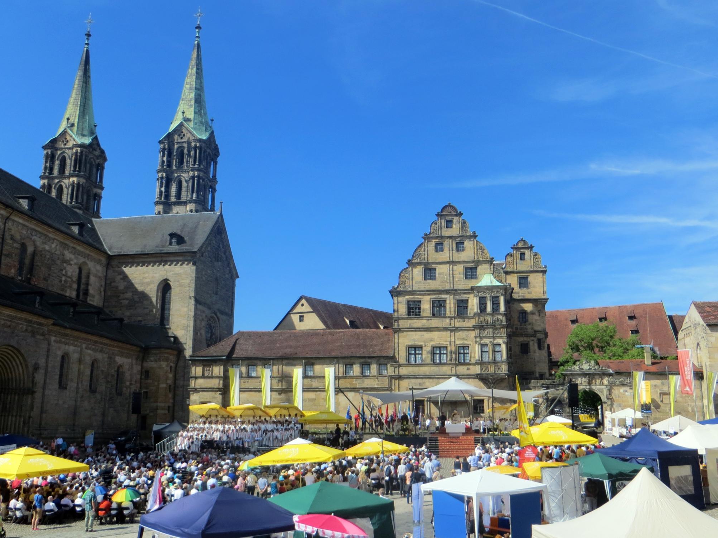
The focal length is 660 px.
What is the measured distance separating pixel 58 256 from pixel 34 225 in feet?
11.2

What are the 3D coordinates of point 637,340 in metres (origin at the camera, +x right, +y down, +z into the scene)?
(25.02, 6.44, 59.41)

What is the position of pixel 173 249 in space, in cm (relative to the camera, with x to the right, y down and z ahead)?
(-1381, -143, 4937)

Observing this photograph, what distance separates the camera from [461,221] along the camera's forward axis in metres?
46.0

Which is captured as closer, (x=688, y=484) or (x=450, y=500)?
(x=450, y=500)

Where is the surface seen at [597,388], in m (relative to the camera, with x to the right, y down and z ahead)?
(15.82, 7.92, 43.90)

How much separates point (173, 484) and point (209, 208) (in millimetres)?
59567

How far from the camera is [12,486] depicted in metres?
20.8

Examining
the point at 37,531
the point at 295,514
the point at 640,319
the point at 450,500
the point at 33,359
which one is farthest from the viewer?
the point at 640,319

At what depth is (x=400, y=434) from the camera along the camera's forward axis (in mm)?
35237

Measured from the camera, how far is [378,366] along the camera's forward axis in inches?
1760

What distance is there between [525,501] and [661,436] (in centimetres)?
2196

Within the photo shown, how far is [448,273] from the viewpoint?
150 ft

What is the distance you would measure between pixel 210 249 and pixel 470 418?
23.4 meters

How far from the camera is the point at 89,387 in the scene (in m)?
39.9

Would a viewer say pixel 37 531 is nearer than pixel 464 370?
Yes

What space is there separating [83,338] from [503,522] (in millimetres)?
31547

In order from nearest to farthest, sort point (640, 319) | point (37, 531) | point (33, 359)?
point (37, 531) < point (33, 359) < point (640, 319)

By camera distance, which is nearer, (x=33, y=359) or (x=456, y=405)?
(x=33, y=359)

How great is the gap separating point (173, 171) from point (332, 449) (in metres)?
60.8

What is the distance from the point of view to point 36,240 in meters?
41.5

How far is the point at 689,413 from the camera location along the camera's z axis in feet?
139

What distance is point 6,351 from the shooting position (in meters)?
32.1
